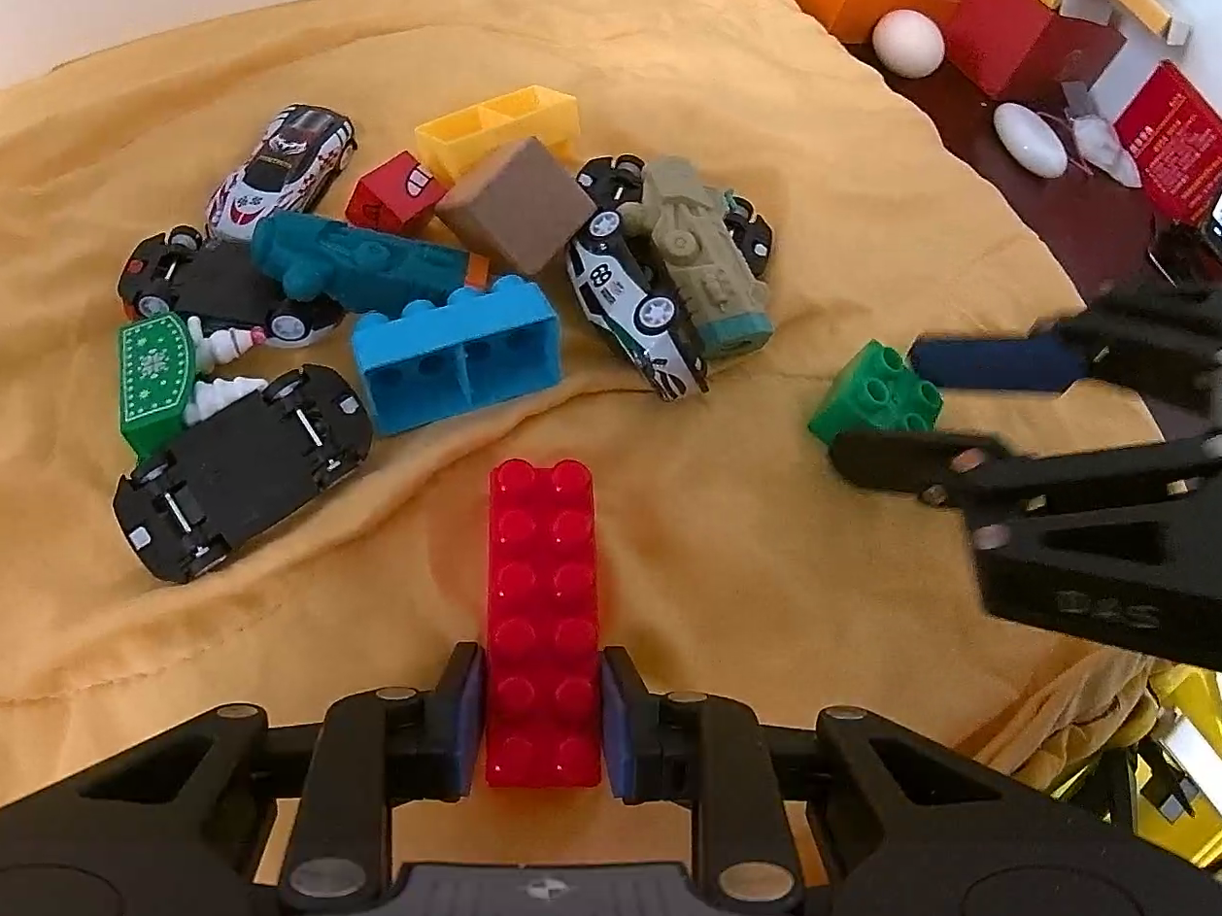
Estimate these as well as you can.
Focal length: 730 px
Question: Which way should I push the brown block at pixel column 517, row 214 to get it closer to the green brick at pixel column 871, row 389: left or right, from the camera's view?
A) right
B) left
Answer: A)

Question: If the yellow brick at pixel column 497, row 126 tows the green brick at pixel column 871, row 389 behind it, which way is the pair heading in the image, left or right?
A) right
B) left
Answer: B)

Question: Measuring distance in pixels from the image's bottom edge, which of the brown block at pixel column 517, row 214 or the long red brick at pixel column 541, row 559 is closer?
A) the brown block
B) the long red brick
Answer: B)

